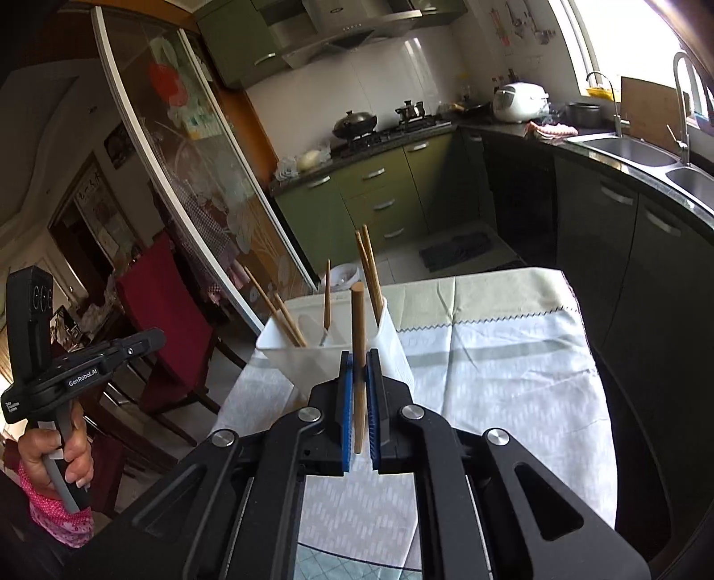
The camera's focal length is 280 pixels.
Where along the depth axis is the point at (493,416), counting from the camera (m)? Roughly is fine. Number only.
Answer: 0.3
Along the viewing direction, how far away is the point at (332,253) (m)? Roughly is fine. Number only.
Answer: 1.9
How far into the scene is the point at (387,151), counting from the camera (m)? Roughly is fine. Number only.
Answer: 1.5
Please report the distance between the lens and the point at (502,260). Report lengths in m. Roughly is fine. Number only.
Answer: 1.5
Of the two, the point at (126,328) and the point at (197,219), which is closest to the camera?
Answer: point at (197,219)
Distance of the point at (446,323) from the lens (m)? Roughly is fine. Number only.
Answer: 0.4
